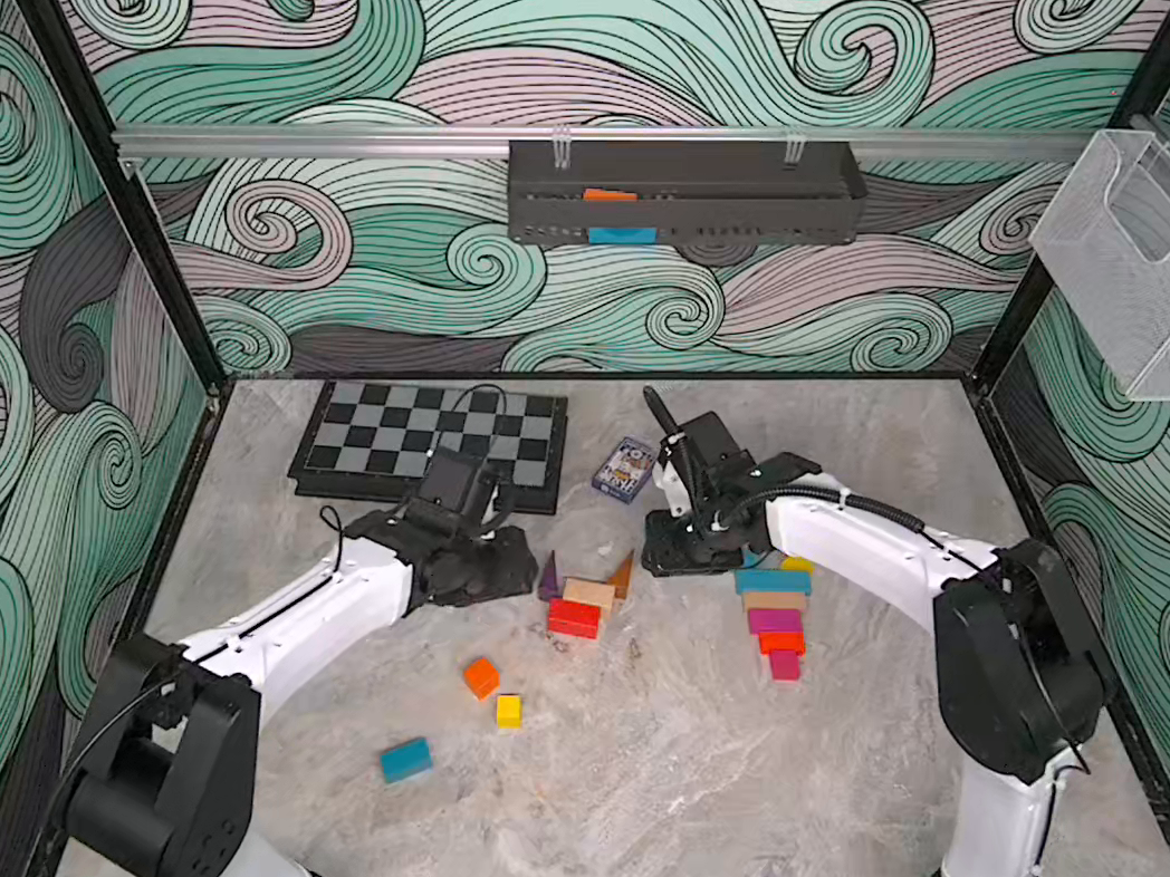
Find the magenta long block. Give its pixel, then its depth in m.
(761, 619), 0.979 m
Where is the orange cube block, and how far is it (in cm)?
(482, 678), 90.1 cm
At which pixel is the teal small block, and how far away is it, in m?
(415, 757), 0.857 m
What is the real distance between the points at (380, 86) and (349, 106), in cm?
4.4
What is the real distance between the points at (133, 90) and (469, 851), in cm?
92.0
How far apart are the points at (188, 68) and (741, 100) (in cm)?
63.4
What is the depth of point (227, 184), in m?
1.035
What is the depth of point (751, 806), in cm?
84.2
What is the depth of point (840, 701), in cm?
91.5
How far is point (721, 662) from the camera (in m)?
0.943
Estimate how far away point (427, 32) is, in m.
0.892
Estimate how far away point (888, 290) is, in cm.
117.1
